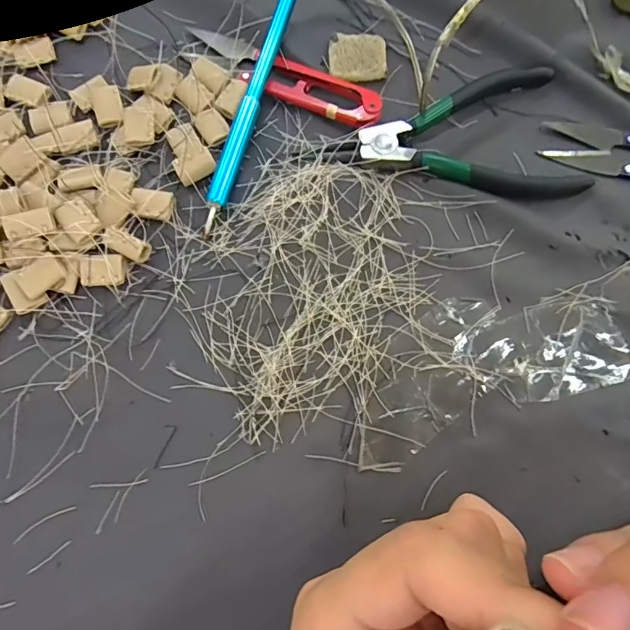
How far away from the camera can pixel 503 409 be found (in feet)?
0.68

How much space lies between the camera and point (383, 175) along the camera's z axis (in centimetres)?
23.9

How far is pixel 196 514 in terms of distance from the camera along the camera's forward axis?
0.634 ft

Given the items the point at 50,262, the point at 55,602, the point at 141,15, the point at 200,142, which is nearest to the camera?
the point at 55,602

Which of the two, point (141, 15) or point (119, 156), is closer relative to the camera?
point (119, 156)

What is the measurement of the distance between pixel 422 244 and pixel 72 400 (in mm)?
178

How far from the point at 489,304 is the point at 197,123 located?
0.17m

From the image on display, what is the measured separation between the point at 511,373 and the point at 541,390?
15 mm

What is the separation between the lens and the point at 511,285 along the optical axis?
222 millimetres

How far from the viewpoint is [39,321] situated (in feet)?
0.70

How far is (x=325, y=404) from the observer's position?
20.6cm

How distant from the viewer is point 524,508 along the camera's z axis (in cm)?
19.8

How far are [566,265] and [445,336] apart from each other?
0.07 metres

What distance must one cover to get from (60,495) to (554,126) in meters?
0.30

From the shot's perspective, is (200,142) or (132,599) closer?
(132,599)

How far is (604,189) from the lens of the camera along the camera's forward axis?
23.5 cm

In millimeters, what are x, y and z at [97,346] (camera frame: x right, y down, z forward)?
(-99, 14, 209)

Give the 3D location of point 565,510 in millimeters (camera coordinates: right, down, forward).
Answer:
(108, 85, 198)

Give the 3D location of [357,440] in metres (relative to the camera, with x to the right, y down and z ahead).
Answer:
(0.019, 0.055, 0.202)

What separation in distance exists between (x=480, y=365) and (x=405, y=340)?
0.120 ft

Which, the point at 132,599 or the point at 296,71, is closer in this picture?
the point at 132,599

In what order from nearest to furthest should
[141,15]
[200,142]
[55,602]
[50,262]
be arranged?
[55,602], [50,262], [200,142], [141,15]

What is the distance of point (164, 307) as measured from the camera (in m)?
0.22
